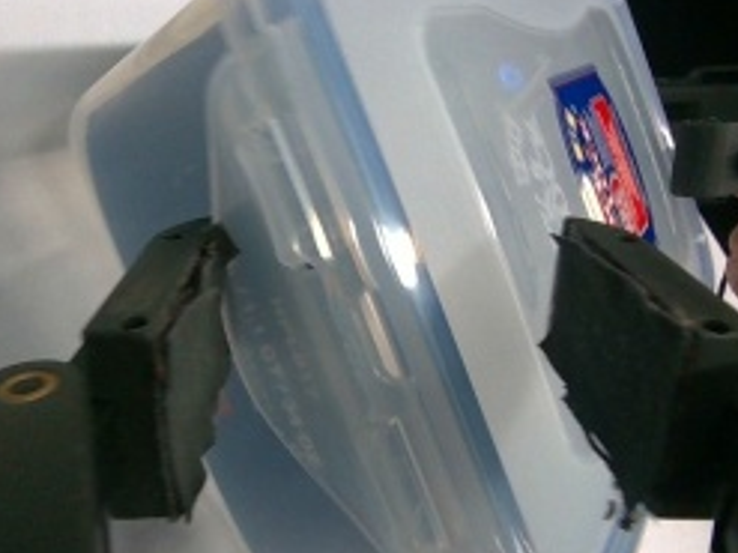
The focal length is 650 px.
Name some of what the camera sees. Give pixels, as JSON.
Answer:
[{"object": "container", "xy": [416, 115]}]

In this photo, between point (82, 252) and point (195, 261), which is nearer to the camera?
point (195, 261)

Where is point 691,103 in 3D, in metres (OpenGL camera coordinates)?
(0.131, 0.071, -0.269)

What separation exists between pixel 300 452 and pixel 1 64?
116 millimetres

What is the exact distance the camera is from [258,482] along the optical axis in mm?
121

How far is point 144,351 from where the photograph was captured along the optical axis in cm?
7.0

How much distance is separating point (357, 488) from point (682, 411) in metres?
0.05

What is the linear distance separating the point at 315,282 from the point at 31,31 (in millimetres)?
120

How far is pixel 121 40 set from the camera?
6.89 inches

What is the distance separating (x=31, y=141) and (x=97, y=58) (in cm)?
3.7

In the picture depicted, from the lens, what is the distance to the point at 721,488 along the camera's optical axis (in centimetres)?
7.9

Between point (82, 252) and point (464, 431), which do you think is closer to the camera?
point (464, 431)

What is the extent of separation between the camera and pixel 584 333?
3.77 inches

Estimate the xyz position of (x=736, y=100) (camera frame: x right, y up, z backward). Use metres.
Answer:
(0.149, 0.072, -0.268)

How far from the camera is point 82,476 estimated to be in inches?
2.19

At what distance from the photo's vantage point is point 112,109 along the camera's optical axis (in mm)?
115

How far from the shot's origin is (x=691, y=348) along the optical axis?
2.90 inches

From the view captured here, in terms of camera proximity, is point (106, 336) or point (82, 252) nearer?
point (106, 336)
